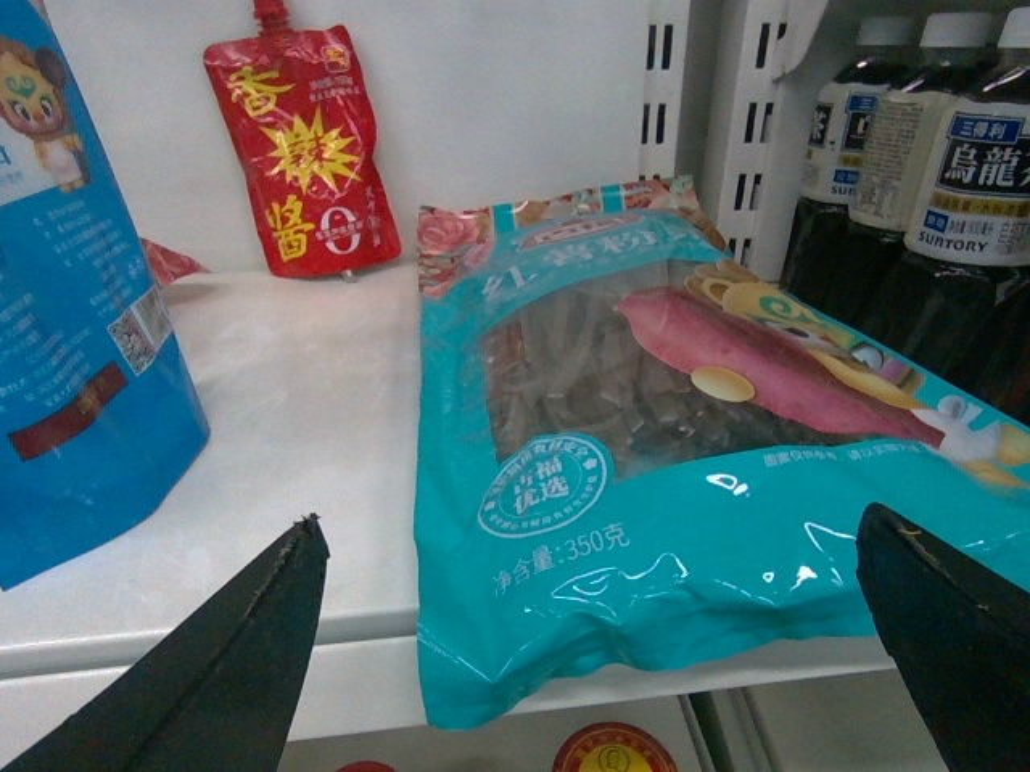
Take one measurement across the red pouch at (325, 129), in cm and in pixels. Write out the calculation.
True size ≈ 9.1 cm
Edges: (238, 157), (374, 114)
Size in the image = sqrt((374 - 238)^2 + (157 - 114)^2) = 143 px
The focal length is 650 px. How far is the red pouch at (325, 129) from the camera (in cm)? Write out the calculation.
Distance = focal length * true size / size in the image = 650 * 9.1 / 143 = 41.4 cm
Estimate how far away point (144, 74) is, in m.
0.395
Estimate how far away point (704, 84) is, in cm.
47.4
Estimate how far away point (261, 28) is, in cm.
38.2
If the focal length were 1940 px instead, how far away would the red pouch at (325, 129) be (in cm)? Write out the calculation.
Distance = focal length * true size / size in the image = 1940 * 9.1 / 143 = 123.5 cm
